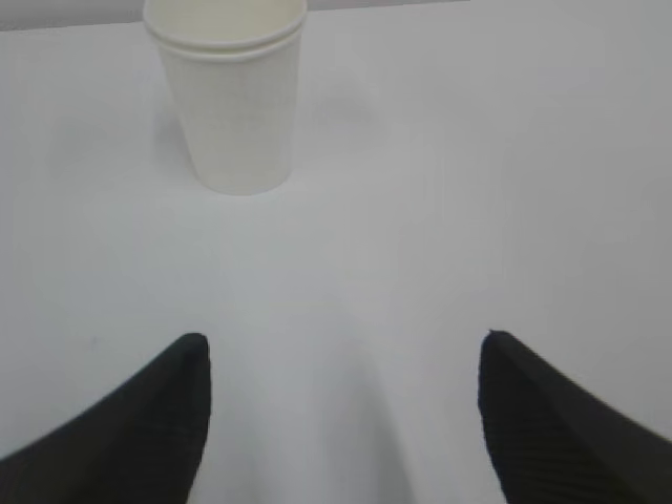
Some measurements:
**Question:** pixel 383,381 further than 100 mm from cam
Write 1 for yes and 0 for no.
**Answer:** 1

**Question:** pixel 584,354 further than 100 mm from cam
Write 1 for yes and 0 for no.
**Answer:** 1

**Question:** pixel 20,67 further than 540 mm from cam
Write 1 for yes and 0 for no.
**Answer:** 0

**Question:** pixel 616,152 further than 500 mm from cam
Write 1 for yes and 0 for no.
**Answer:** 0

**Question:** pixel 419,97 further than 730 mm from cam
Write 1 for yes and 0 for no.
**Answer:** 0

